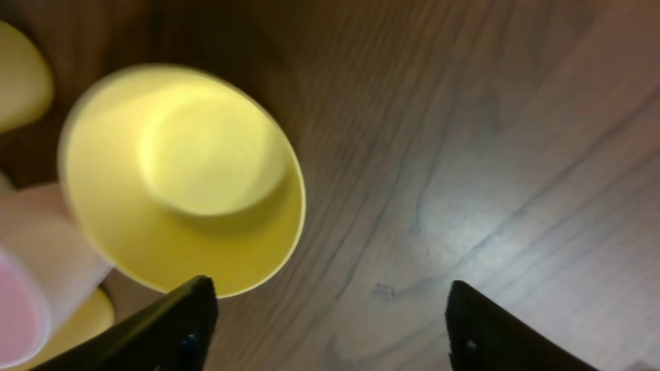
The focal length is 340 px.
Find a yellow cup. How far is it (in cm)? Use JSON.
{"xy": [182, 175], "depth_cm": 20.4}
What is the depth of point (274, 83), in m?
0.184
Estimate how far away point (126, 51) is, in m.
0.183
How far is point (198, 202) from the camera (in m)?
0.209
